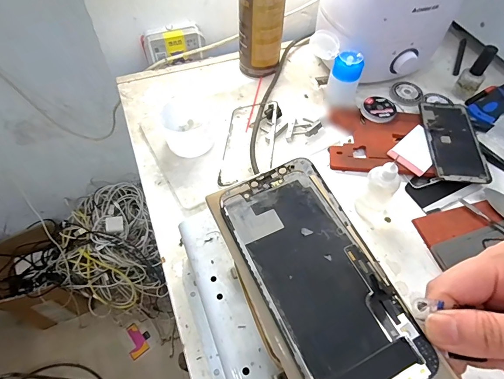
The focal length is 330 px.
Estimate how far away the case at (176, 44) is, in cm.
53.6
